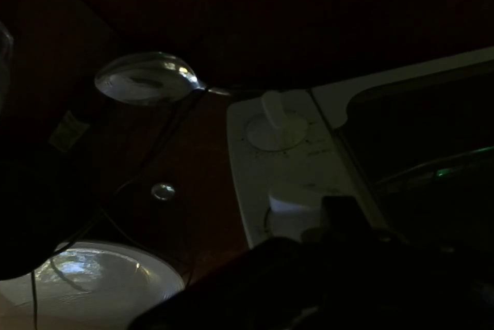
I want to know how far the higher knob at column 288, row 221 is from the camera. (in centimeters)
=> 19.1 centimeters, roughly.
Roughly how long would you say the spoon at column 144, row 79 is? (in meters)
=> About 0.064 meters, I think.
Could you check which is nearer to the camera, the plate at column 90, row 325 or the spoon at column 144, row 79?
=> The spoon, by the look of it.
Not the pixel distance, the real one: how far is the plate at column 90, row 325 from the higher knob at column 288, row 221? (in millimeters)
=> approx 360 millimeters
